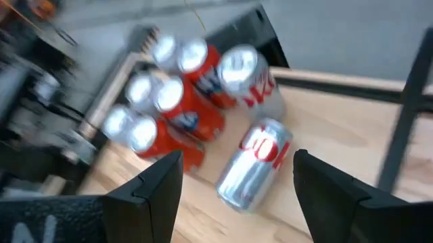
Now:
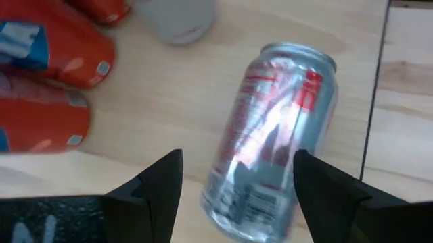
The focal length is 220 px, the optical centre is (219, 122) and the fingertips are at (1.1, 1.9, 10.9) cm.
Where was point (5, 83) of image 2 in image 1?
[179, 136]
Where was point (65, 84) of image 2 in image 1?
[199, 139]
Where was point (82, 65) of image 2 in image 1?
[208, 130]
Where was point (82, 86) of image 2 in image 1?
[204, 140]
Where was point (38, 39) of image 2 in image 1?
[196, 119]
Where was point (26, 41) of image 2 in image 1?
[191, 120]
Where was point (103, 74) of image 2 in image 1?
[215, 135]
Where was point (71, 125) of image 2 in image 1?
[193, 159]
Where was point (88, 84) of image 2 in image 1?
[207, 139]
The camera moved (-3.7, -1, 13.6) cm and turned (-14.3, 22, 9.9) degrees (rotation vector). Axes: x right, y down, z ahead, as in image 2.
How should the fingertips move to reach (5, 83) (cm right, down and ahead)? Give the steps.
Same point in image 1: (179, 136)
Lens distortion: small
Without the rotation = (179, 136) rotated by (14.3, -22, -9.9) degrees = (77, 94)
Shift in x = 77 - 5 = 72 px
Pixels from centre = 77 - 219 = -142 px
Depth = (focal length * move right - pixels from centre * move ahead) / shift = (220 * (-3.7) - (-142) * 13.6) / 72 = (-814 - (-1931.2)) / 72 = 1117.2 / 72 = 15.5 cm
Right of the camera ~ -15.3 cm
Down from the camera ~ -2.8 cm
Offset = (right, down, depth) - fingertips = (-15.3, -2.8, 15.5) - (1.1, 1.9, 10.9) = (-16.4, -4.7, 4.6) cm
Between the fingers? no
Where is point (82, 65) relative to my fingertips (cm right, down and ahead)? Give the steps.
Same point in image 1: (208, 130)
Lens distortion: small, but the shift is too small to rely on once the turn is undone
Depth by eye ~ 19.7 cm
Right of the camera ~ -12.4 cm
Down from the camera ~ -5.2 cm
Offset = (right, down, depth) - fingertips = (-12.4, -5.2, 19.7) - (1.1, 1.9, 10.9) = (-13.5, -7.1, 8.8) cm
Between the fingers? no
